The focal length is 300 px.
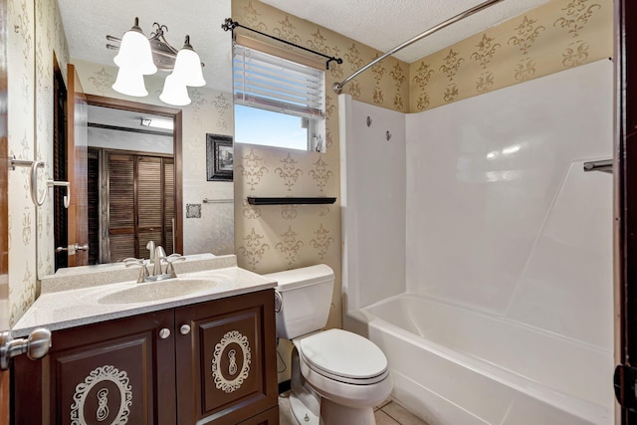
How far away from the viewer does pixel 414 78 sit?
8.53 ft

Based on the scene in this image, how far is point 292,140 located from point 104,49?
106 centimetres

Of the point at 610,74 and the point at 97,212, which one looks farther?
the point at 610,74

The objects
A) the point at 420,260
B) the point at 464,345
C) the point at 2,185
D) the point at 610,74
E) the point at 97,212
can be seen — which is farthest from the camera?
the point at 420,260

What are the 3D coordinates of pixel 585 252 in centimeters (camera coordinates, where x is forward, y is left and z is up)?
(170, -151, -23)

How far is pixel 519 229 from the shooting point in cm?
196

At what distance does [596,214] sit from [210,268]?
2.14 metres

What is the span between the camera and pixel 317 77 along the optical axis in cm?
205

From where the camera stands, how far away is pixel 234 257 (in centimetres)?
167

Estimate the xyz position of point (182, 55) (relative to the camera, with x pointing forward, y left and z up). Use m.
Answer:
(1.53, 0.69, 0.80)

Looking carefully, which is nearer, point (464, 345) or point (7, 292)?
point (7, 292)

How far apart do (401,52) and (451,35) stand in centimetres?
38

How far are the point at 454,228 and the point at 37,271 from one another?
7.86 feet

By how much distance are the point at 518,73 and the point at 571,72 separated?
313 millimetres

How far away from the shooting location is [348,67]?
7.23 ft

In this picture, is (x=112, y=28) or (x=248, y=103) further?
(x=248, y=103)

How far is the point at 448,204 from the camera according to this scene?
91.4 inches

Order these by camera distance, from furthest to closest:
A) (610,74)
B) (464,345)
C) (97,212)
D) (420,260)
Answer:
(420,260) → (464,345) → (610,74) → (97,212)

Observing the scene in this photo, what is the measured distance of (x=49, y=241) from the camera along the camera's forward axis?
1.19m

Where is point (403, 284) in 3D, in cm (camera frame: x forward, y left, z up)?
(254, -72, -61)

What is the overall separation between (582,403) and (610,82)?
161 centimetres

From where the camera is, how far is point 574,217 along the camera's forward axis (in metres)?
1.74

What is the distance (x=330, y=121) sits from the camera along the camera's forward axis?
2.11m
